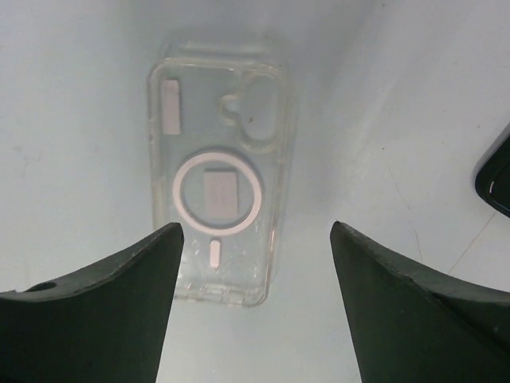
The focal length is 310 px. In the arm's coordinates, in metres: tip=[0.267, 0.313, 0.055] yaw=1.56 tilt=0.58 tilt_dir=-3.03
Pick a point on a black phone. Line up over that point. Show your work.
Black phone: at (492, 179)
Going straight down, the gripper lands at: (259, 194)
Error right in the image: about 0.133 m
Error up in the image: about 0.012 m
Image right, in the arm's axes = (cos(yaw), sin(yaw)) = (cos(1.56), sin(1.56)) = (0.011, 1.000)
Image up, in the arm's axes = (-sin(yaw), cos(yaw)) = (-1.000, 0.011)
Move = error right * image right + error up * image up = 0.133 * (0.011, 1.000) + 0.012 * (-1.000, 0.011) = (-0.011, 0.133) m
New position = tip + move = (0.267, 0.313) + (-0.011, 0.133) = (0.256, 0.446) m
Distance to move = sqrt((-0.011)^2 + 0.133^2) = 0.133 m
Already lined up (within 0.02 m)? 0.133 >= 0.02, so no
